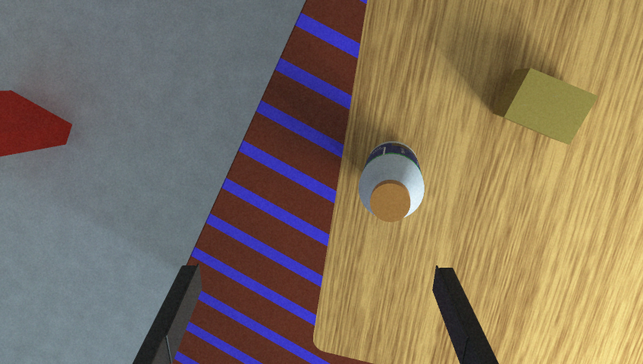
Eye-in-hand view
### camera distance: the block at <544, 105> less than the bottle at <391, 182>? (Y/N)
N

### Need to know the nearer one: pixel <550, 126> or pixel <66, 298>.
pixel <550, 126>

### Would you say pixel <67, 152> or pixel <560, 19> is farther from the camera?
pixel <67, 152>

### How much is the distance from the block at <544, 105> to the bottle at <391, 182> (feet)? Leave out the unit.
0.5

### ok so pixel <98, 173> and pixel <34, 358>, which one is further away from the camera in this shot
pixel <34, 358>

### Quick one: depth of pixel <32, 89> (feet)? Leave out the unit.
4.6

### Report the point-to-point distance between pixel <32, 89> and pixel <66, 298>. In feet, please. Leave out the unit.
2.5

